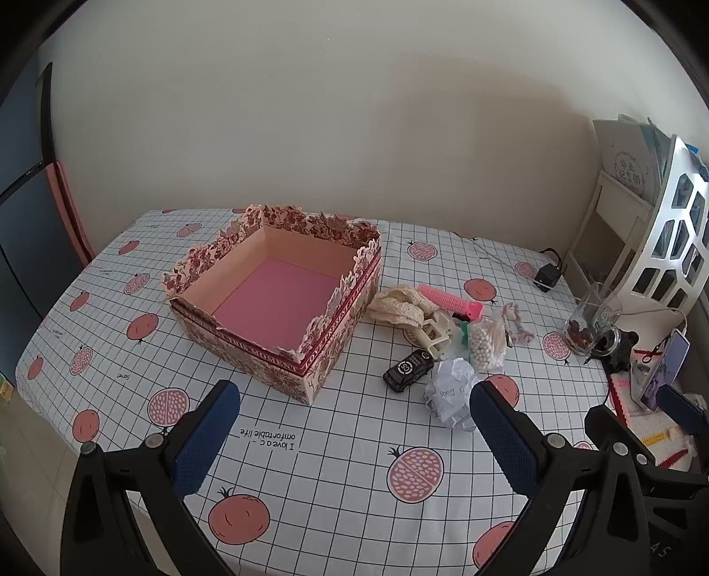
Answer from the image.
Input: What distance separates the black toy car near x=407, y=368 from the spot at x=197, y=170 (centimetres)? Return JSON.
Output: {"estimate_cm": 68.5}
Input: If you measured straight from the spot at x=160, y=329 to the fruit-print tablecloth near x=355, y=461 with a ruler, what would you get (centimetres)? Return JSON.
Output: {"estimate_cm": 34.3}
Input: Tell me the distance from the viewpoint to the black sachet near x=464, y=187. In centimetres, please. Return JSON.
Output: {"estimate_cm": null}
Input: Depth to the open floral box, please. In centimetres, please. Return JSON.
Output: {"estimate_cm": 25.8}
